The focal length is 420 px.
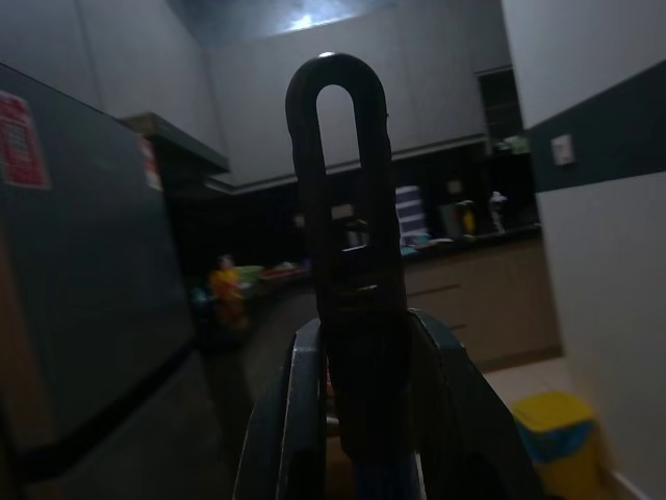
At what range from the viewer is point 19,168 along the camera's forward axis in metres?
0.51

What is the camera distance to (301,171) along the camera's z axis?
89mm

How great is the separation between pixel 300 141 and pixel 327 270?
28 mm

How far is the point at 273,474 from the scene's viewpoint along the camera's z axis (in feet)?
0.21

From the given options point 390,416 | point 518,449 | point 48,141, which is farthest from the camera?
point 48,141

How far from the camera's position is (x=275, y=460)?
65 millimetres

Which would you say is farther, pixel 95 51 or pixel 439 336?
pixel 95 51

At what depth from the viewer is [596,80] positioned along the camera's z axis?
2.971 ft

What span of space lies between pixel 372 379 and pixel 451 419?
0.096 ft

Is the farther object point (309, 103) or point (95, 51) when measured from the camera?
point (95, 51)

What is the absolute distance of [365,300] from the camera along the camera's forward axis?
94 mm

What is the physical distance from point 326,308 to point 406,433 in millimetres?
38

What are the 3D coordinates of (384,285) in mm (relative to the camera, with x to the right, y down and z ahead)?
(11, 10, 94)

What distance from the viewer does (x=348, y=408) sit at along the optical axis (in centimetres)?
10.0

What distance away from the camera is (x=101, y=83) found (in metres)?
0.93

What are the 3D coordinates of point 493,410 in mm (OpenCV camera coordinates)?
(28, 29, 73)

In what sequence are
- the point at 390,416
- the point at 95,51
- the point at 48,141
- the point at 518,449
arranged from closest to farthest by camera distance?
the point at 518,449 → the point at 390,416 → the point at 48,141 → the point at 95,51

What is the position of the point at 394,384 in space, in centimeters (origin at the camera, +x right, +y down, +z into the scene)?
(1.4, 3.3, 9.8)

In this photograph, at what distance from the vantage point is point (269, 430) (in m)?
0.07

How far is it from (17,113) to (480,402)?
647mm

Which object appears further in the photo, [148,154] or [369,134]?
[148,154]

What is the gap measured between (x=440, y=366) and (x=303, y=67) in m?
0.07
